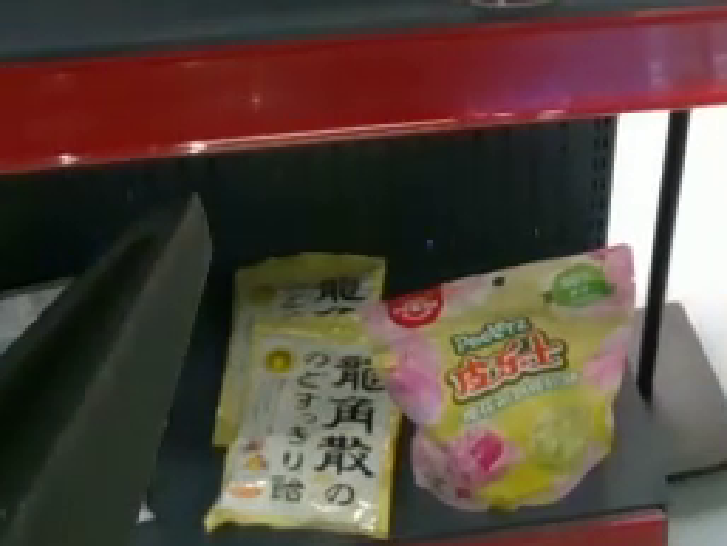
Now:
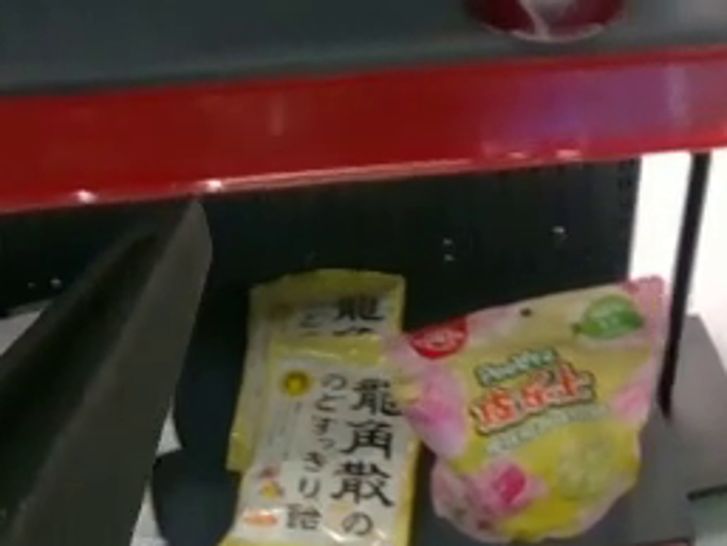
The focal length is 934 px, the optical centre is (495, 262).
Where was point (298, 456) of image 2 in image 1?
[282, 431]
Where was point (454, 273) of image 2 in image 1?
[435, 255]
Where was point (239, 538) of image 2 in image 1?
[224, 510]
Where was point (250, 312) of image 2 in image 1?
[234, 294]
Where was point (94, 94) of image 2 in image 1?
[75, 60]
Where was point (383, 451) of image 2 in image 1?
[365, 425]
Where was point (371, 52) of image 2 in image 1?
[339, 18]
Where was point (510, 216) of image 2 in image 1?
[490, 199]
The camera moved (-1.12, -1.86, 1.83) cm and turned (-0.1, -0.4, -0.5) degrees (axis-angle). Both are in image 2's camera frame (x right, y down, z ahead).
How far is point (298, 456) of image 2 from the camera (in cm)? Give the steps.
Match in image 1: (282, 431)
Lens distortion: small
Without the rotation = (282, 431) rotated by (0.1, 0.4, 0.5) degrees = (287, 427)
Parallax in y = 427 - 456 = -29 px
Pixels from centre = 427 - 262 = 165 px
Depth = (focal length * move down - pixels from centre * move ahead) / parallax = (934 * (-1.86) - 165 * 1.83) / (-29) = (-1737.24 - 301.95) / (-29) = -2039.19 / (-29) = 70.3 cm
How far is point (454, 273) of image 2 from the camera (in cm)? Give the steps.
Match in image 1: (435, 255)
Lens distortion: small
Without the rotation = (435, 255) rotated by (0.1, 0.4, 0.5) degrees = (442, 253)
Parallax in y = 253 - 273 = -20 px
Pixels from centre = 253 - 262 = -9 px
Depth = (focal length * move down - pixels from centre * move ahead) / parallax = (934 * (-1.86) - (-9) * 1.83) / (-20) = (-1737.24 - (-16.47)) / (-20) = -1720.77 / (-20) = 86.0 cm
